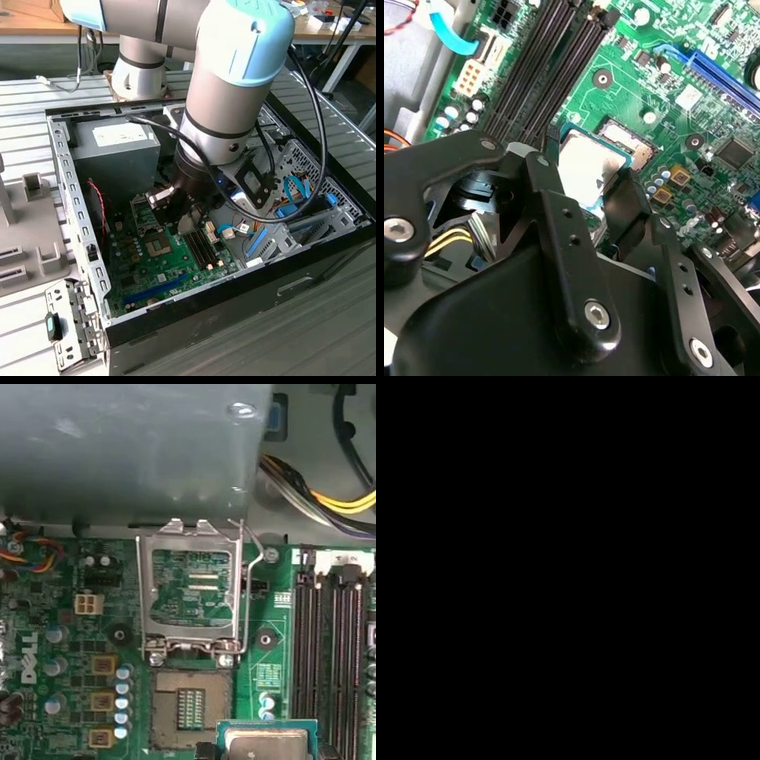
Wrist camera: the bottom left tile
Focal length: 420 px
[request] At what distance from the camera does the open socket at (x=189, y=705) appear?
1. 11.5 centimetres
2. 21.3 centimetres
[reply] 2. 21.3 centimetres
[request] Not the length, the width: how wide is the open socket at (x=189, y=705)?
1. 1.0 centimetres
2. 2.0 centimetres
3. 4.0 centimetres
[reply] 3. 4.0 centimetres
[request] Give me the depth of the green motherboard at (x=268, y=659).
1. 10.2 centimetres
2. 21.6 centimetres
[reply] 2. 21.6 centimetres
